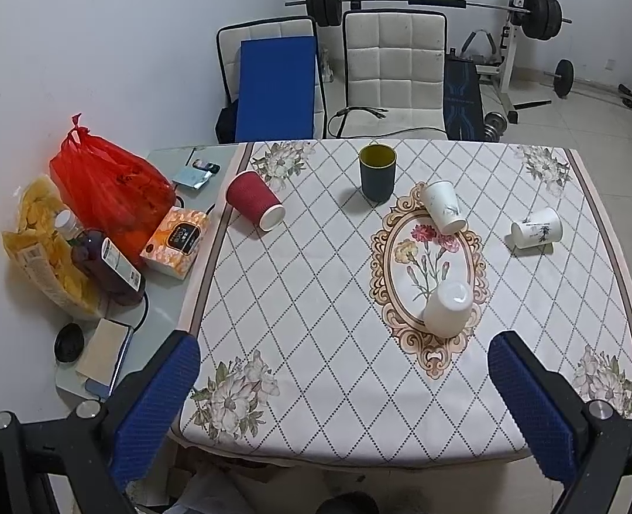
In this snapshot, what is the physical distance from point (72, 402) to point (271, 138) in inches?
43.39

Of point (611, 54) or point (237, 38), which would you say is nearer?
point (237, 38)

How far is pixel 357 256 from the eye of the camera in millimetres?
689

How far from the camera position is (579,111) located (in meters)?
2.005

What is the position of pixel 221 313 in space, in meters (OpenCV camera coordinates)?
(-0.179, 0.108, 0.659)

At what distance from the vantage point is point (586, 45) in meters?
1.837

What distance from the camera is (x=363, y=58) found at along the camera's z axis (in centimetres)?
129.3

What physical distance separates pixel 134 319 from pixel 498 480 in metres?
1.220

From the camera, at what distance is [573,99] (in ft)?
6.865

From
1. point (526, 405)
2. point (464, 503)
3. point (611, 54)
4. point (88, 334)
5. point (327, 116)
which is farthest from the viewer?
point (611, 54)

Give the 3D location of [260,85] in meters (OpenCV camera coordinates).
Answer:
(-0.227, -0.662, 1.274)

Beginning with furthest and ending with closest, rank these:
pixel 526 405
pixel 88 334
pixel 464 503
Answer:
pixel 464 503
pixel 88 334
pixel 526 405

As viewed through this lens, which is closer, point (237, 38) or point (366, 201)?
point (366, 201)

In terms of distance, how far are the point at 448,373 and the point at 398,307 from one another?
0.149m

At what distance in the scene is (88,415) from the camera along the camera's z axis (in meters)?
0.075

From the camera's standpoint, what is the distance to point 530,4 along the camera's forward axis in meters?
1.465

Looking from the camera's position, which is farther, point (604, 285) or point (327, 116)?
point (327, 116)

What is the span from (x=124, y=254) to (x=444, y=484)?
3.836 ft

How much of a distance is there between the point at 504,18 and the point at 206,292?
256.2cm

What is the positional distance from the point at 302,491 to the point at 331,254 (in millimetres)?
875

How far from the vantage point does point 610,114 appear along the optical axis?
6.444ft

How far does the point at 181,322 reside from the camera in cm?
65.8

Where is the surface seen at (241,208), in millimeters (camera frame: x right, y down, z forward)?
(-155, -98, 729)
